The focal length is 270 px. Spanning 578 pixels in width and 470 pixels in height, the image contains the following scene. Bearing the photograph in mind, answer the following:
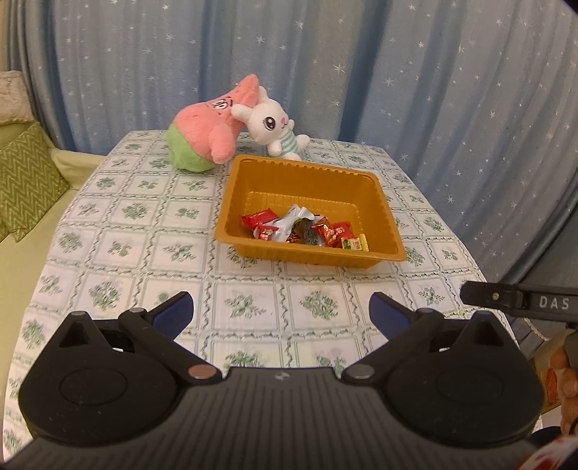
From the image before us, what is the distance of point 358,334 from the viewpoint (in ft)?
1.064

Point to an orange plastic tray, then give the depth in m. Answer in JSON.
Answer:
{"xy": [253, 174], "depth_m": 0.484}

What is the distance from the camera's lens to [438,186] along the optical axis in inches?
34.51

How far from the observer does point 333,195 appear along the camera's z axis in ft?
1.668

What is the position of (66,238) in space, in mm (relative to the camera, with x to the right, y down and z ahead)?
(-365, 16, 349)

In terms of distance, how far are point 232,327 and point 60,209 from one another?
101.3 cm

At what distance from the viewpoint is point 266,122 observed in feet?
1.677

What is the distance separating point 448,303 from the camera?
374 millimetres

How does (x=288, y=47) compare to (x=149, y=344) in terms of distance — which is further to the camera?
(x=288, y=47)

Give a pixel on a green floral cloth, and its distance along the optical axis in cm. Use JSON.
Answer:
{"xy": [145, 235], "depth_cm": 39.1}

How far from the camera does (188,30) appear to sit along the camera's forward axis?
642 mm

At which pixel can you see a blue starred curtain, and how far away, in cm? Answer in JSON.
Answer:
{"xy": [397, 72], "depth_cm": 65.3}

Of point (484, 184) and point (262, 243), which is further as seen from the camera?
point (484, 184)

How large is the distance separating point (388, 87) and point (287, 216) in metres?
0.591

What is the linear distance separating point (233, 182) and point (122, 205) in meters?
0.218

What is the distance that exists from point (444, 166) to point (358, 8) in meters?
0.609

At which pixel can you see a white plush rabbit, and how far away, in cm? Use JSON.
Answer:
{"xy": [275, 127], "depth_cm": 52.4}

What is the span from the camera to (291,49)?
2.219 ft

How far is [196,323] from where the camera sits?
1.006ft

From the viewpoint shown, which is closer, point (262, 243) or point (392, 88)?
point (262, 243)

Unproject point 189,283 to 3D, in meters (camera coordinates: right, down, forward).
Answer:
(-0.125, 0.074, 0.346)
